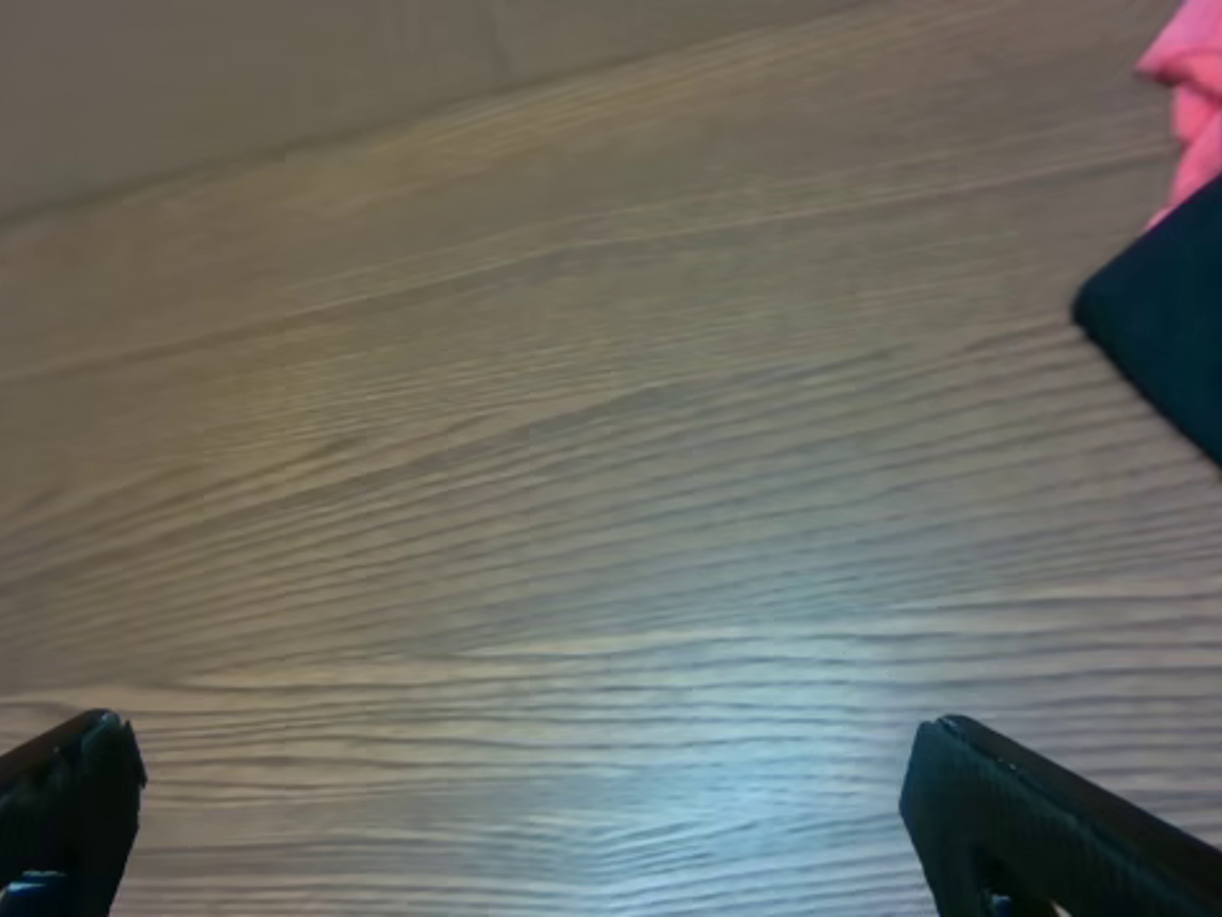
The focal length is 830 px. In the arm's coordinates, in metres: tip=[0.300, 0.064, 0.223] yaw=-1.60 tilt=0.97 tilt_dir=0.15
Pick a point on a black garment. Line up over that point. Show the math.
Black garment: at (1210, 309)
Going straight down, the gripper lands at: (690, 873)
Gap right in the picture ≈ 0.223 m
Gap up in the picture ≈ 0.198 m
Picture right, in the arm's axes = (cos(yaw), sin(yaw)) = (cos(-1.60), sin(-1.60)) = (-0.029, -1.000)
Picture up, in the arm's axes = (-sin(yaw), cos(yaw)) = (1.000, -0.029)
Move = gap right * picture right + gap up * picture up = 0.223 * (-0.029, -1.000) + 0.198 * (1.000, -0.029) = (0.192, -0.229) m
Target = tip + move = (0.300, 0.064) + (0.192, -0.229) = (0.492, -0.165) m
Distance to move = sqrt(0.192^2 + (-0.229)^2) = 0.299 m
Lined up to begin with (within 0.02 m)? 0.299 >= 0.02, so no
